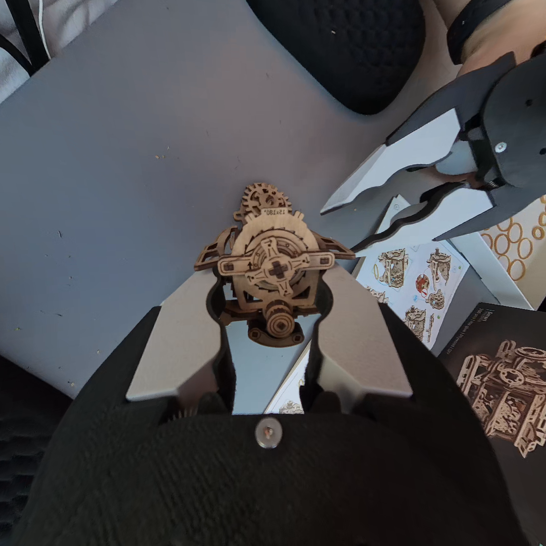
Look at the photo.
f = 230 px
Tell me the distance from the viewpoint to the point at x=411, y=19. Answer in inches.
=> 8.8 in
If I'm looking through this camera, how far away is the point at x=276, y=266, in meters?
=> 0.100 m
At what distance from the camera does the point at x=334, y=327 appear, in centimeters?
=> 8.1 cm
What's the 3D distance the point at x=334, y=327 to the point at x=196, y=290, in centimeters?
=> 5.9 cm
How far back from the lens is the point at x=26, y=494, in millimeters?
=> 167 mm
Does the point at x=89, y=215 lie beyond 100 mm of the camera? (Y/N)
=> Y
